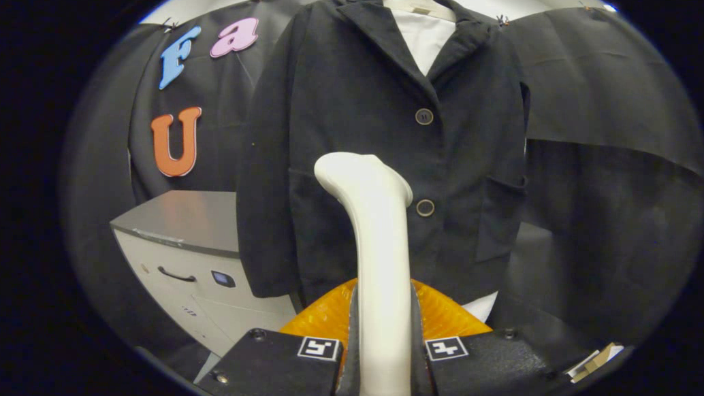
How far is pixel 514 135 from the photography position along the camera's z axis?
9.88 inches

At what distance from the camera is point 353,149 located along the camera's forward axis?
0.245 m

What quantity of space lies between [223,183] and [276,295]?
0.600 meters

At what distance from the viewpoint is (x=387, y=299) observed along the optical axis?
10.1cm

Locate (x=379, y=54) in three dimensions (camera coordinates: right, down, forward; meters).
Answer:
(0.026, -0.211, 0.223)

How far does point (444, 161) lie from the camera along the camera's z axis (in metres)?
0.252

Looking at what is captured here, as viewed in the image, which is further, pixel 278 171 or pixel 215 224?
pixel 215 224

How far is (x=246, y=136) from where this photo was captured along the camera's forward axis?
0.233 meters

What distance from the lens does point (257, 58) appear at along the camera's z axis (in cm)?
57.1

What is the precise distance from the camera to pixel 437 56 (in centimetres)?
22.9

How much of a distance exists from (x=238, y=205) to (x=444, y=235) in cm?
26.6

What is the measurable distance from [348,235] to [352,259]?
1.44 inches

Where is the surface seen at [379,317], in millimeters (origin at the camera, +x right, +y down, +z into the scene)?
(11, 69, 95)

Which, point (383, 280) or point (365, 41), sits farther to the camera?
point (365, 41)

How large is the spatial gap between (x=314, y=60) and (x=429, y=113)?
16.8 centimetres

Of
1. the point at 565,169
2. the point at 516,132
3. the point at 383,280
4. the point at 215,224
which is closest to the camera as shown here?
the point at 383,280

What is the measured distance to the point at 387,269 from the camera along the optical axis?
4.39 inches

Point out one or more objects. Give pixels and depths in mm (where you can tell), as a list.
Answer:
- pale cabinet (184,252)
- white garment steamer (375,252)
- dark jacket (355,123): 241 mm
- white shirt (426,41): 230 mm
- pale hanger (421,2)
